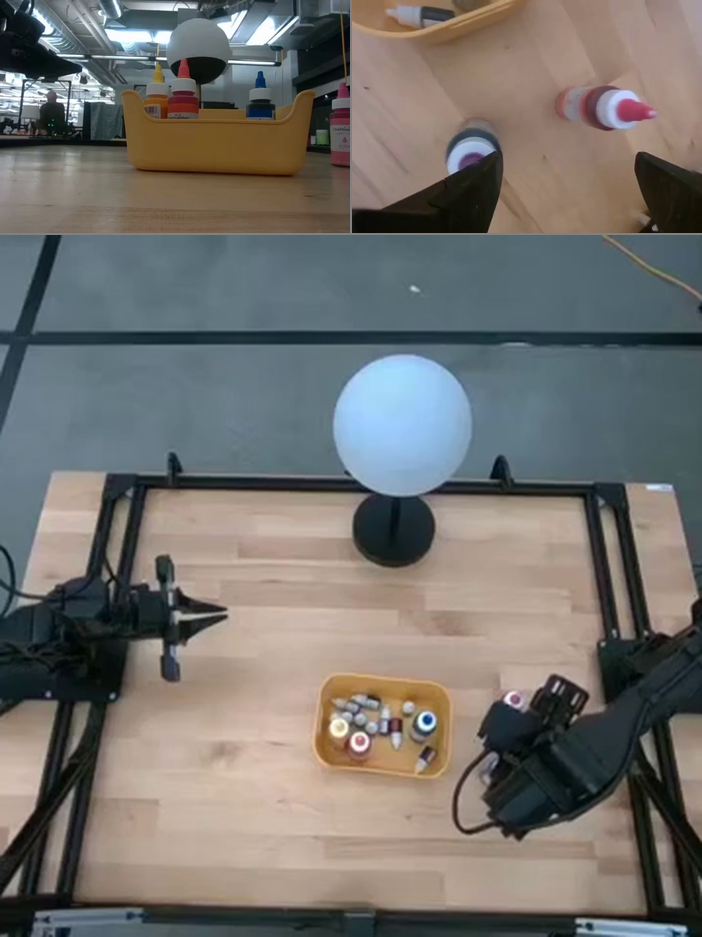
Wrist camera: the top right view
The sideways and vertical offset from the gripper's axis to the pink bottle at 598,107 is 22 mm right and 12 mm up.
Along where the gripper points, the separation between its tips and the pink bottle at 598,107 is 56 mm.
